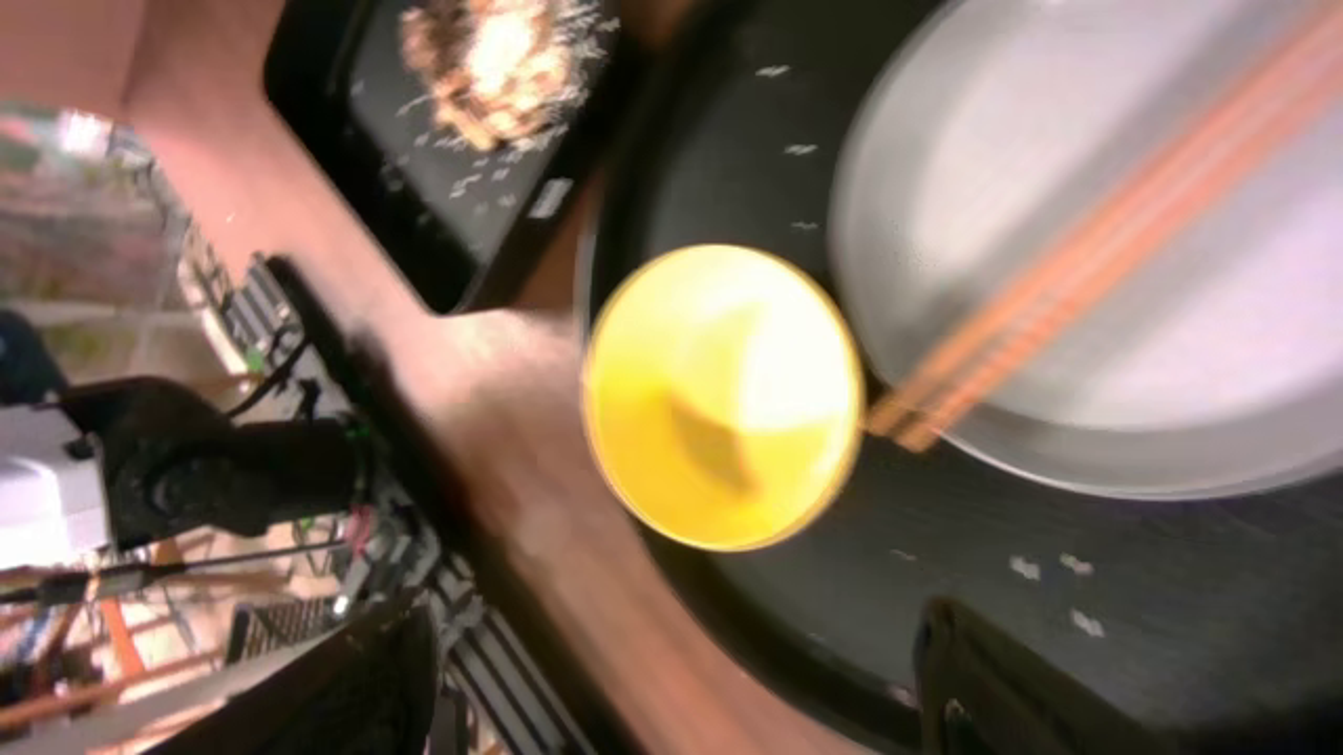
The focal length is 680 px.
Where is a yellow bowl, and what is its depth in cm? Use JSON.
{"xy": [720, 370], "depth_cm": 31.6}
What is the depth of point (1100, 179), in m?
0.237
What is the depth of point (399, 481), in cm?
41.6
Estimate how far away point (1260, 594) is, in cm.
21.7
